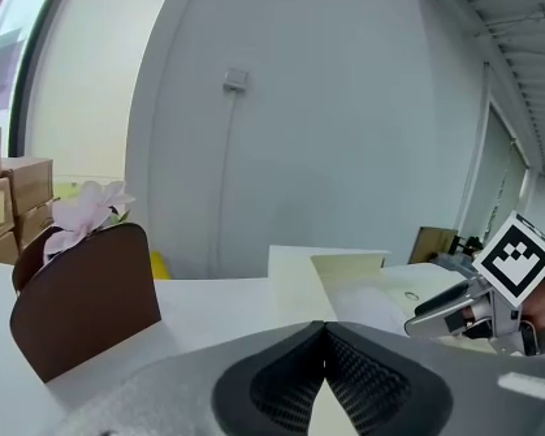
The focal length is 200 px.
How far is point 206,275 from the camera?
89.6 centimetres

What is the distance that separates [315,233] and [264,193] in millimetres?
329

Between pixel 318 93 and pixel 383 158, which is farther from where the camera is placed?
pixel 383 158

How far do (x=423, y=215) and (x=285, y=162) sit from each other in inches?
42.48

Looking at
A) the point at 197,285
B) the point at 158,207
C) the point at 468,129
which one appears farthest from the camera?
the point at 468,129

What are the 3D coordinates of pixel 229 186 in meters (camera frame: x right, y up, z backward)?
(-0.175, 0.126, -0.812)

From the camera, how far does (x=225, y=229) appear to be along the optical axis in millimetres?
859

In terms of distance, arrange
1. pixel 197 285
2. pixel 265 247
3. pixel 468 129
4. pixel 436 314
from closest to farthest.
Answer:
pixel 436 314 → pixel 197 285 → pixel 265 247 → pixel 468 129

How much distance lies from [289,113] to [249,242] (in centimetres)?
58.2

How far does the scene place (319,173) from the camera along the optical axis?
87.9 cm

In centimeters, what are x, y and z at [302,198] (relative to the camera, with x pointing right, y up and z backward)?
(13.5, 9.1, -89.5)

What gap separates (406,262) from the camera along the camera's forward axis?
48.53 inches

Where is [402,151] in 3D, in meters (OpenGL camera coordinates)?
(0.728, 0.400, -0.941)

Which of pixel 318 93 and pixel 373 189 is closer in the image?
pixel 318 93

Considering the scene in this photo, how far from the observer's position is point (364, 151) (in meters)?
0.894

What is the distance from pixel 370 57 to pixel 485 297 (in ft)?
3.659

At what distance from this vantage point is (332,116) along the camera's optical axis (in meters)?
0.809

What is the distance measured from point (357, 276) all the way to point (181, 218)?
2.337ft

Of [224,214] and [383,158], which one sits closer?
[224,214]

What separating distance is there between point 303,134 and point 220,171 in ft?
1.237

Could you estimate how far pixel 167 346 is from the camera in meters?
0.185

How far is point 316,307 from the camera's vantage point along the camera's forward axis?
183 millimetres

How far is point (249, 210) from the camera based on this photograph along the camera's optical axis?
85.9 cm
